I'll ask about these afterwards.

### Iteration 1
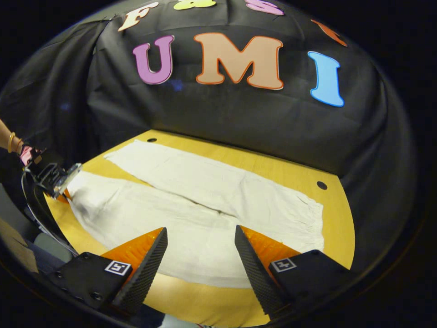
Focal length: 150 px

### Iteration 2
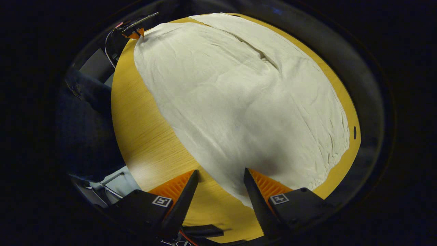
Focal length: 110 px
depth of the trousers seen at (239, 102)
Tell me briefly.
I'd estimate 5.6 inches.

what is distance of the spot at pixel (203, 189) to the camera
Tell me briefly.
I'd say 5.5 inches.

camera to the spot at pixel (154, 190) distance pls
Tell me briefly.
It's 3.0 inches away.

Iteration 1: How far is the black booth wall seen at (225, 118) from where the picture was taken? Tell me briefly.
It's 19.9 inches away.

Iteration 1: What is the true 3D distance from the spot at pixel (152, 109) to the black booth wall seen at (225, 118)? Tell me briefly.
They're about 13.1 inches apart.

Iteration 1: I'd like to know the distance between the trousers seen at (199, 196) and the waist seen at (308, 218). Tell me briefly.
They're about 12.2 inches apart.

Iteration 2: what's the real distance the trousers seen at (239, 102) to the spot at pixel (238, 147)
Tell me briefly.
I get 2.7 inches.

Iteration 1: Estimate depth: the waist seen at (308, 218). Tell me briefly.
Roughly 12.4 inches.

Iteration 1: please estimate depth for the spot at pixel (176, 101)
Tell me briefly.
About 19.9 inches from the camera.

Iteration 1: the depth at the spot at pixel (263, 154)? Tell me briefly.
22.4 inches from the camera.

